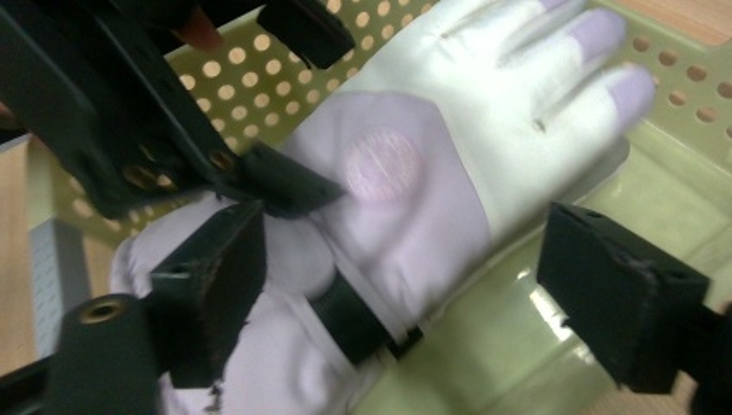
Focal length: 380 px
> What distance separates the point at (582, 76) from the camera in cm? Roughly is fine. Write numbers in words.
Fifteen centimetres.
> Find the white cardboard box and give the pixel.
Not in this picture.
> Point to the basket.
(682, 95)
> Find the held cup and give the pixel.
Not found.
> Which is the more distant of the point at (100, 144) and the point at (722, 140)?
The point at (722, 140).
